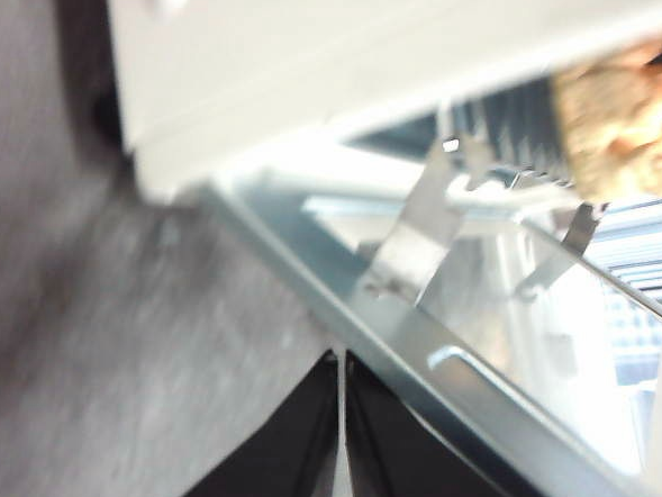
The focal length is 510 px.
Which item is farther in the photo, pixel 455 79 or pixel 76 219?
pixel 76 219

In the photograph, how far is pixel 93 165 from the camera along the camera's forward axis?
0.516 feet

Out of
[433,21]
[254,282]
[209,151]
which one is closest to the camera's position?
[433,21]

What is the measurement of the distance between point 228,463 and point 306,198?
0.089 m

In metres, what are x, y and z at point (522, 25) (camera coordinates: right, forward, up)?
(0.030, 0.080, 0.035)

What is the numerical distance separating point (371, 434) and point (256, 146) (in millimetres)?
63

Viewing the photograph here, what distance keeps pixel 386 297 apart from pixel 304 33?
2.34 inches

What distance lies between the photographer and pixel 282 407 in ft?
0.299

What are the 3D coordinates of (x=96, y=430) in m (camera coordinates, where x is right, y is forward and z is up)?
(-0.065, 0.145, -0.051)

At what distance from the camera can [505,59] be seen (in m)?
0.084

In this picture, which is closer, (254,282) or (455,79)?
(455,79)

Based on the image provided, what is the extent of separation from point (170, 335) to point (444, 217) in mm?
100

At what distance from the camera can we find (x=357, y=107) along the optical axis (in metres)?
0.095

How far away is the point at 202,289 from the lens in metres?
0.183

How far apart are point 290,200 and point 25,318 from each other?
75 mm

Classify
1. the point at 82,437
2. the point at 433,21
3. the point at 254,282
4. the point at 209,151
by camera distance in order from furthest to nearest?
the point at 254,282 → the point at 82,437 → the point at 209,151 → the point at 433,21

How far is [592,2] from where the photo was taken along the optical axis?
0.076 metres

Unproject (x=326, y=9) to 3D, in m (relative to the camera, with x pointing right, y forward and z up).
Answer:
(-0.001, 0.092, 0.043)

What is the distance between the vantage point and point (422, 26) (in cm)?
8.5

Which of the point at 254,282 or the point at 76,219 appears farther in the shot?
the point at 254,282

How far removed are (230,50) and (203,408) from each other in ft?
0.394

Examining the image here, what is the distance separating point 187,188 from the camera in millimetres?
127

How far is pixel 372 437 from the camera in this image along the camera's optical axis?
80mm
